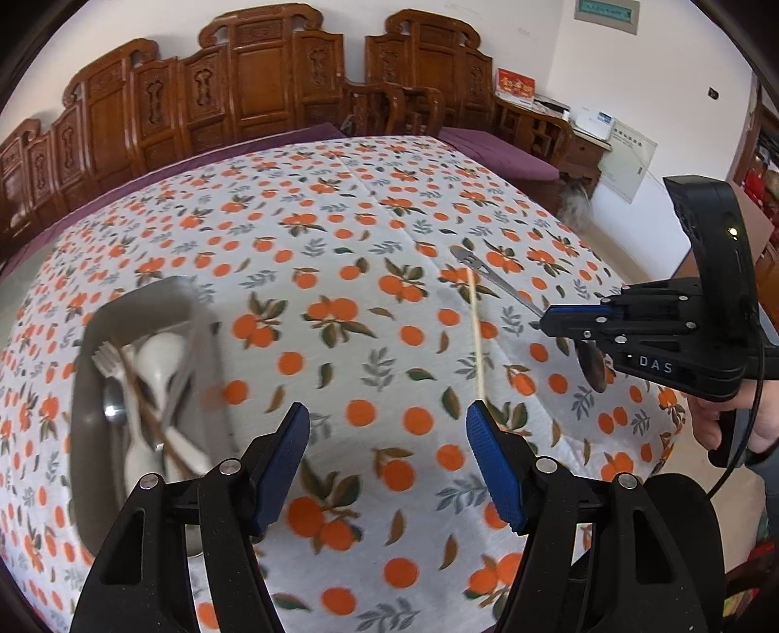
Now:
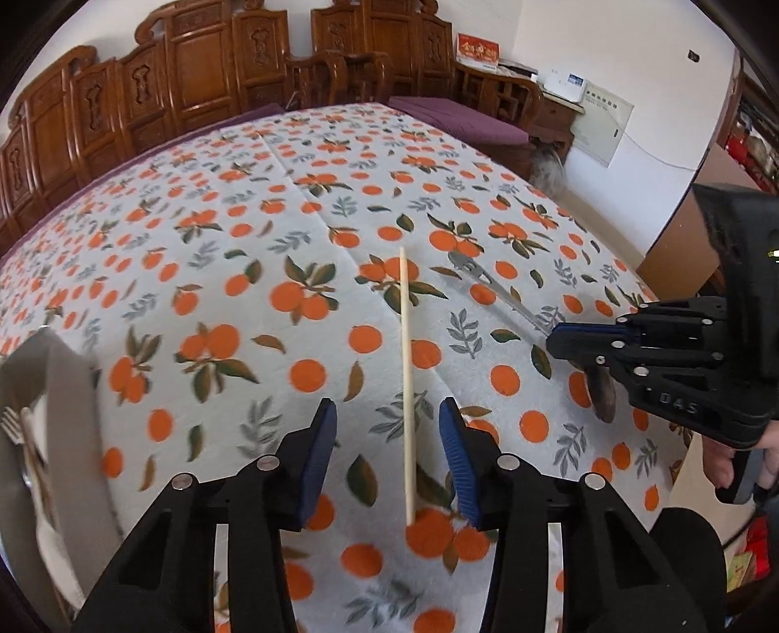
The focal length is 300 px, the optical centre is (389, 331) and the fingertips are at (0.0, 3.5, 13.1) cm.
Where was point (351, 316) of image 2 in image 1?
[437, 302]
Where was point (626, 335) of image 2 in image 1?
[610, 313]
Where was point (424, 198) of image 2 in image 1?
[480, 227]
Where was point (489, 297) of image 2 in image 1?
[527, 300]
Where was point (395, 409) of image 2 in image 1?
[470, 361]
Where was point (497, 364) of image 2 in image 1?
[533, 342]
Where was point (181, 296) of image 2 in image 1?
[300, 275]
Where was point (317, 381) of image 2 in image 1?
[418, 340]
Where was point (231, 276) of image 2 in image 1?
[343, 266]
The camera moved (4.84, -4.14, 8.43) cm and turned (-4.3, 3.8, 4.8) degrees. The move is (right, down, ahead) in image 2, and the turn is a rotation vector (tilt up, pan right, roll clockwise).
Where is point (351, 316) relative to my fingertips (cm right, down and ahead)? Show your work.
Match in image 1: (437, 302)
Lens distortion: small
Corrected for the turn = (437, 302) rotated by (4.3, -3.8, -4.8) degrees = (414, 276)
Parallax in x = 414 - 351 = 63 px
Pixels from centre = 414 - 389 = 25 px
Depth = (focal length · move right - pixels from centre · move ahead) / parallax = (300 · 4.84 - 25 · 8.43) / 63 = (1452 - 210.75) / 63 = 1241.25 / 63 = 19.7 cm
Right of the camera = (x - centre x) · depth / focal length = (351 - 389) · 19.7 / 300 = -2.5 cm
Down from the camera = (y - centre y) · depth / focal length = (316 - 331) · 19.7 / 300 = -1.0 cm
Offset = (right, down, depth) - fingertips = (-2.5, -1.0, 19.7) - (0.0, 3.5, 13.1) = (-2.5, -4.5, 6.6) cm
Would closing now pinch that exact spot? no
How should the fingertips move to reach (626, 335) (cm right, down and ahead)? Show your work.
Match in image 1: (610, 313)
Lens distortion: too large to triangulate
Depth ≈ 13.5 cm
Right of the camera ≈ 13.9 cm
Down from the camera ≈ 0.2 cm
Offset = (right, down, depth) - fingertips = (13.9, 0.2, 13.5) - (0.0, 3.5, 13.1) = (13.9, -3.3, 0.4) cm
Would closing now pinch that exact spot? no
